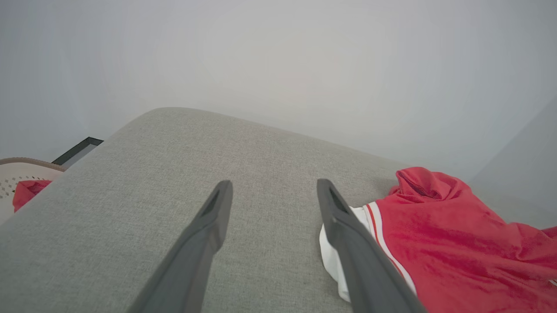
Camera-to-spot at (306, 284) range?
21cm.

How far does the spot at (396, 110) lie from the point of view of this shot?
60cm.

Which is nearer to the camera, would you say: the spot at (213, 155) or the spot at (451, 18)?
The spot at (213, 155).

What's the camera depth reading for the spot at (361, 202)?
31cm.

